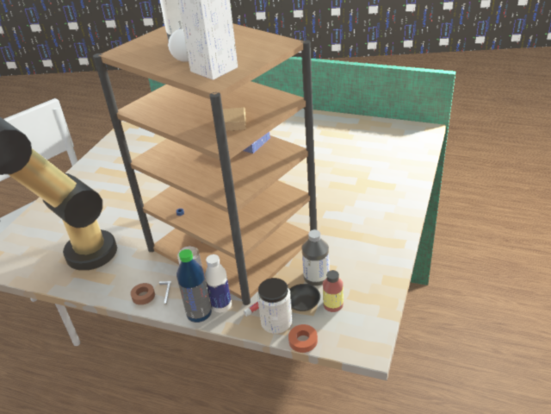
**Compute the depth of the spot at pixel (387, 349) in camera coordinates. Use meters. Tell me briefly.**
That's 1.32 metres.

**Check which of the spot at pixel (82, 256) and the bottle near (217, 285) is farther from the camera. Tell me briefly.**
It's the spot at pixel (82, 256).

**How far is the spot at pixel (237, 282) from where the picture was taken? Use meters. Tell me briefly.**
Roughly 1.51 metres from the viewpoint.

**Am I right that the spot at pixel (318, 269) is closer to the camera than the spot at pixel (188, 393), or not? Answer yes or no.**
Yes

**i need the depth for the spot at pixel (278, 79)
Use meters. Tell me briefly.**
Roughly 2.20 metres.

**From where this photo was taken, how far away is the spot at pixel (116, 408)? Use meters. Tell me briefly.**
2.22 metres, roughly.

